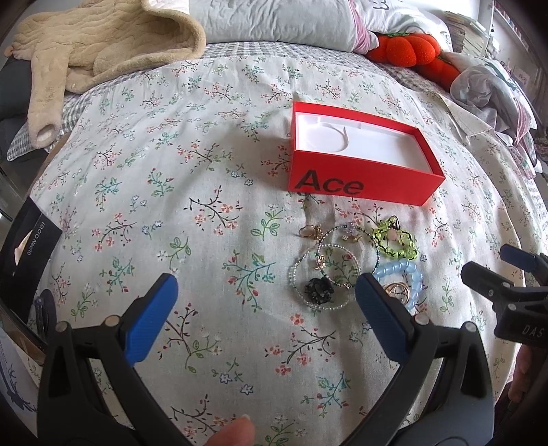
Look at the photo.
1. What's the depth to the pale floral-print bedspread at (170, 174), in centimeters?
23.2 cm.
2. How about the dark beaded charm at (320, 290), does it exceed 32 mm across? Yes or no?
No.
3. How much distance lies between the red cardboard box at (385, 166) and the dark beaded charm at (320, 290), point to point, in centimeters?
12.7 cm.
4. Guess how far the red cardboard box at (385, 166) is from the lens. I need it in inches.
6.7 in.
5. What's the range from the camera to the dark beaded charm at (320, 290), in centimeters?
16.2 cm.
